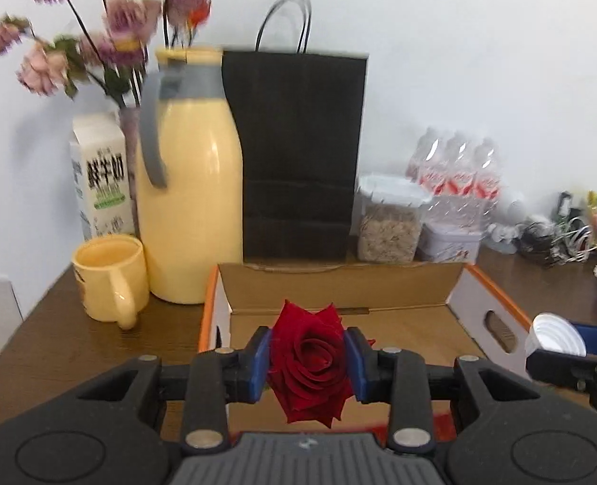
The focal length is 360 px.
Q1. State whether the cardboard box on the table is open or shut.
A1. The cardboard box is open at the top.

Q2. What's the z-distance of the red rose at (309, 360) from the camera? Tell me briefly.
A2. From the lens, the red rose at (309, 360) is about 0.145 metres away.

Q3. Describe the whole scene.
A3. A black gripper with blue pads holds a red rose in front of an open cardboard box on a dark wooden table. Behind and beside the box are a yellow jug, a yellow mug, a milk carton, a black paper bag, a clear container and some water bottles. Pink and purple flowers stand at the upper left against a pale wall.

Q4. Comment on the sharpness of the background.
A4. Slightly soft, but still recognisable.

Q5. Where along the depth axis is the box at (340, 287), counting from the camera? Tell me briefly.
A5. The range from the camera to the box at (340, 287) is 0.434 metres.

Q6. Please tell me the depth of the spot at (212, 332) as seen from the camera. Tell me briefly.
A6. Relative to the camera, the spot at (212, 332) sits at a depth of 0.303 metres.

